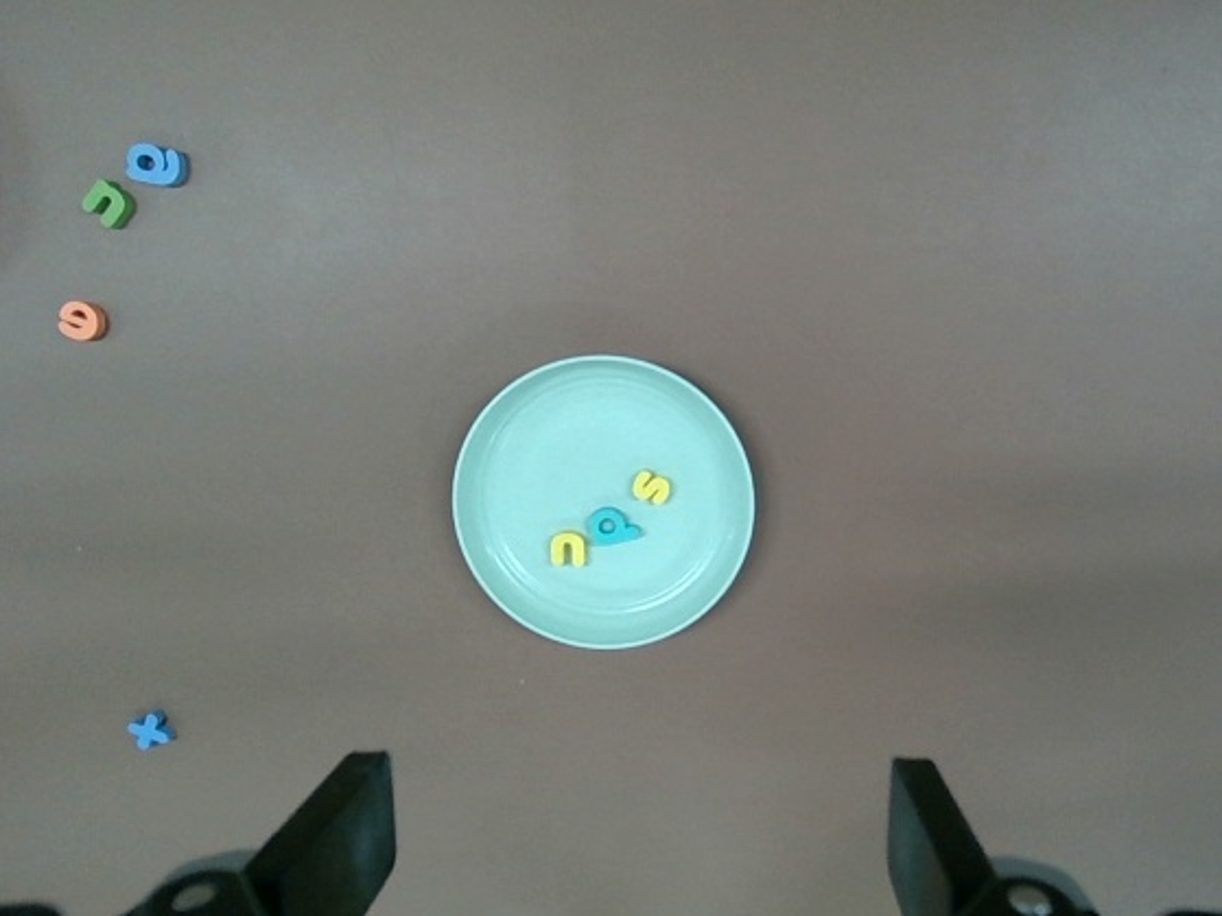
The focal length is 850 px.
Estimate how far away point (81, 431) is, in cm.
58.1
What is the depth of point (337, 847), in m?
0.127
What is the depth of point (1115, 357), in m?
0.557
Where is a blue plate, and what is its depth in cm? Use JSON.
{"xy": [556, 449], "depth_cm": 57.1}
